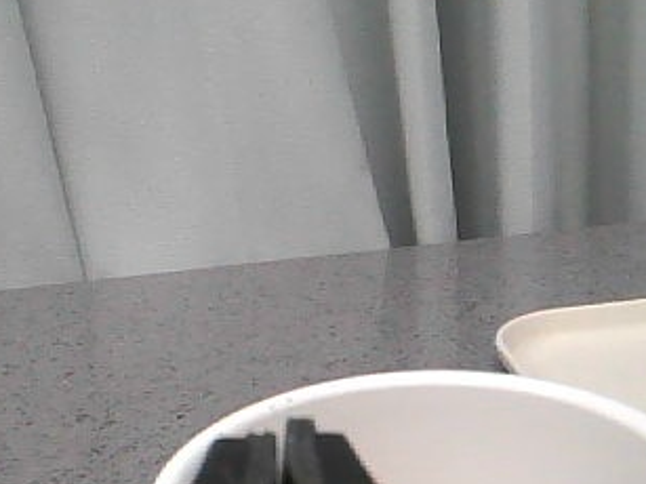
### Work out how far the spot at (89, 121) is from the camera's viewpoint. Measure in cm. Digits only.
62.5

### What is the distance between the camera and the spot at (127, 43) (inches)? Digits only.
24.3

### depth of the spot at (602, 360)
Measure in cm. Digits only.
43.9

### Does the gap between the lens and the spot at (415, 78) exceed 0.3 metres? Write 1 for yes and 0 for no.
1

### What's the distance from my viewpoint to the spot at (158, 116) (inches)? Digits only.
24.6

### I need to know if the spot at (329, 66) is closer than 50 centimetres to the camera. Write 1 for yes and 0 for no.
0

